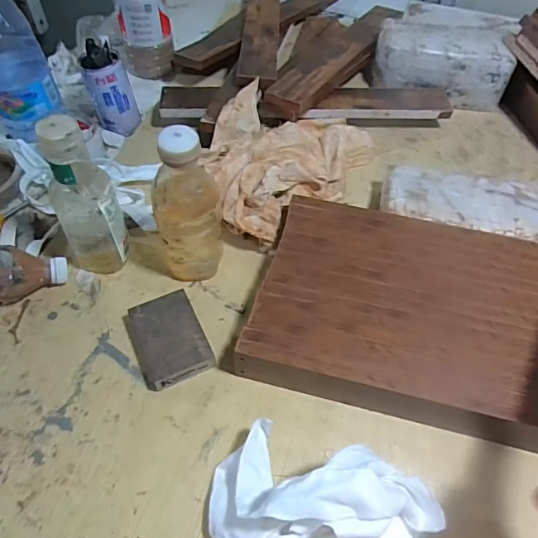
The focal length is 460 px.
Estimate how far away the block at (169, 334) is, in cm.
52.4
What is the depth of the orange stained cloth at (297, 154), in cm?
66.0
